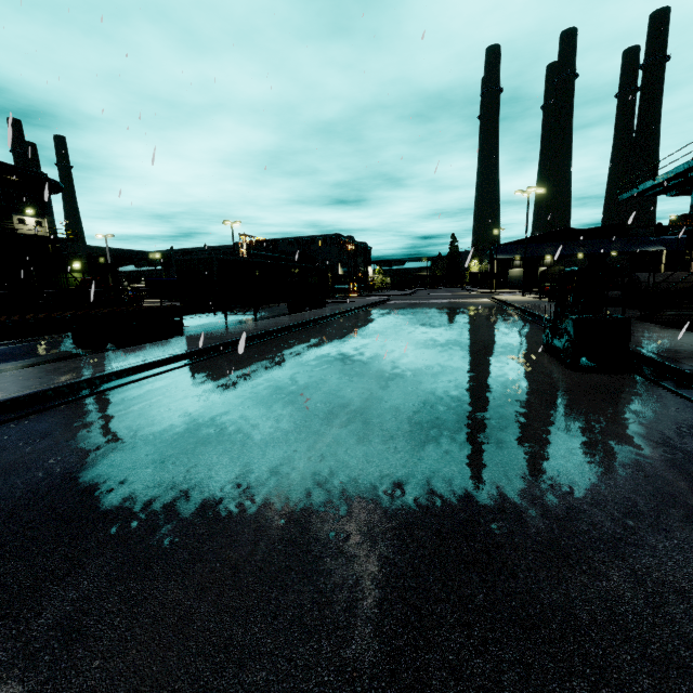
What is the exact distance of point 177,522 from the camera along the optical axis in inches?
121

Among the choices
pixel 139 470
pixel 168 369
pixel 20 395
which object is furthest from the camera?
pixel 168 369

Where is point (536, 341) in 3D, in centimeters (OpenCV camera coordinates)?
(617, -16, 1124)

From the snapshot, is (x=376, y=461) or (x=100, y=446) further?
(x=100, y=446)

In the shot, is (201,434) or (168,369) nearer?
(201,434)

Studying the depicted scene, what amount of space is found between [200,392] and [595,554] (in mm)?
6522

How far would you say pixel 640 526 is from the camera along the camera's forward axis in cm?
281

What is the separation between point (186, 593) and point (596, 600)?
2660 mm

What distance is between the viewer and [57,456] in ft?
14.5

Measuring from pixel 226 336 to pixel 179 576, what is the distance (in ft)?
37.6

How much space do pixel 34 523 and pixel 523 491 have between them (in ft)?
14.9

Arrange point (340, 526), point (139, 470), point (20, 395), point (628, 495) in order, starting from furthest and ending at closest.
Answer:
point (20, 395)
point (139, 470)
point (628, 495)
point (340, 526)

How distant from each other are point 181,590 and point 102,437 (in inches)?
138

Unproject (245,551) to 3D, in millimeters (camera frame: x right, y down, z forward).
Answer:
(-789, 1600, 2701)

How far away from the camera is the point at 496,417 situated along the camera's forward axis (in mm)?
5160

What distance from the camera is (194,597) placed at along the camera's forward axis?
2.32 meters

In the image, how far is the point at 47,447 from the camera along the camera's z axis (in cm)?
468

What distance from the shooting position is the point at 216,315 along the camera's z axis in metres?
26.4

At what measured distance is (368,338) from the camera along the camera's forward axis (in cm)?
1320

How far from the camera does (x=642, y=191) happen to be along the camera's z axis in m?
23.9

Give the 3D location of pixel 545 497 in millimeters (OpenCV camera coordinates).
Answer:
(1855, 1410, 3234)

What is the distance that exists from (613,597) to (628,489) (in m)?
1.49

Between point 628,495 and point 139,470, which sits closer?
point 628,495
